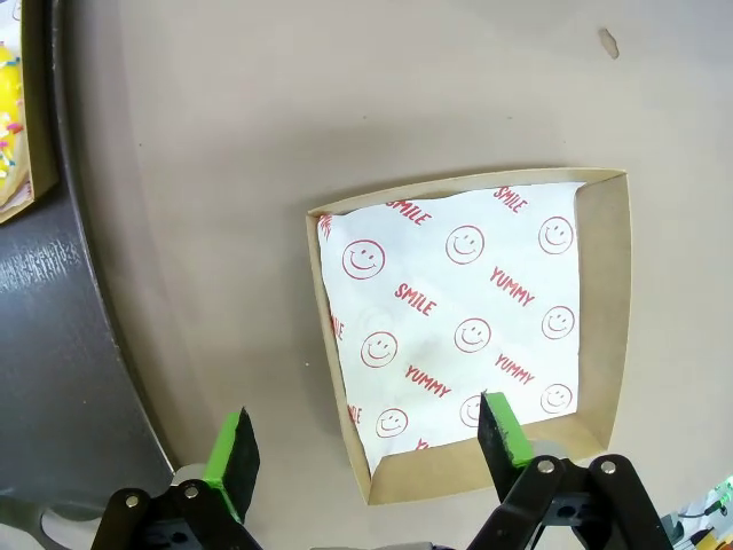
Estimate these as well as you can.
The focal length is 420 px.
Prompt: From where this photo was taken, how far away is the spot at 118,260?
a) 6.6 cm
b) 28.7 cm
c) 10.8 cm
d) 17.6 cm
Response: d)

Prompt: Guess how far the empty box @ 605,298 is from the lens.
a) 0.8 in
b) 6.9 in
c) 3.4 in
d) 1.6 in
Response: b)

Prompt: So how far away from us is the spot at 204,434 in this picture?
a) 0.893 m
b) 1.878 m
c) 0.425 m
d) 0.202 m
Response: d)

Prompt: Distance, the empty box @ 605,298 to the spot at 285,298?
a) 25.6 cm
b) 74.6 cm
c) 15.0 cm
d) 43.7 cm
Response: c)

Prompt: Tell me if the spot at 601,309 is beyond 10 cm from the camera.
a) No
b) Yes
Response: b)

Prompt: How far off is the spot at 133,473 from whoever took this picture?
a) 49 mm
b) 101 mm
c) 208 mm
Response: c)

